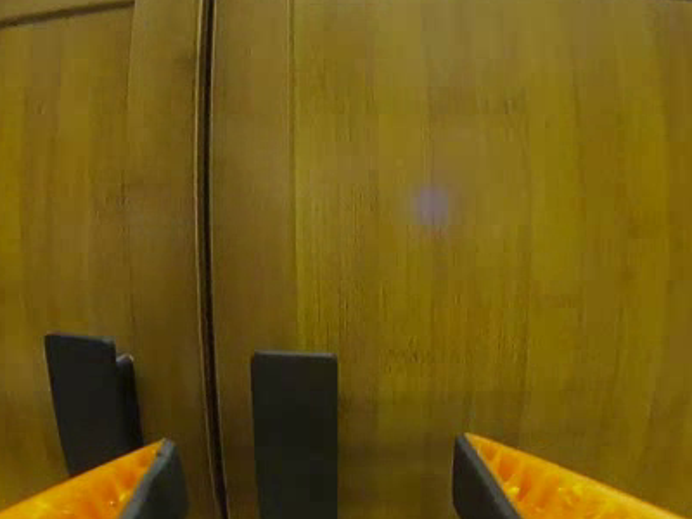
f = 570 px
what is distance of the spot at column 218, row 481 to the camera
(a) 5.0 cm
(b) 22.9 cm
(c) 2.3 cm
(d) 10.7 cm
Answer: b
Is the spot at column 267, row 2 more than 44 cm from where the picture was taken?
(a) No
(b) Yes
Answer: a
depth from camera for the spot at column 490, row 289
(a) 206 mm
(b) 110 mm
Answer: a
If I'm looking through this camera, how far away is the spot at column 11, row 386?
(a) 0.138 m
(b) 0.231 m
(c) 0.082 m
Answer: b
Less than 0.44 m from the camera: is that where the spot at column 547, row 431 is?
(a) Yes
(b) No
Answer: a
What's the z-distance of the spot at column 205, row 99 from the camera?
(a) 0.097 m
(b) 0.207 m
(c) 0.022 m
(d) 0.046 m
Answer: b
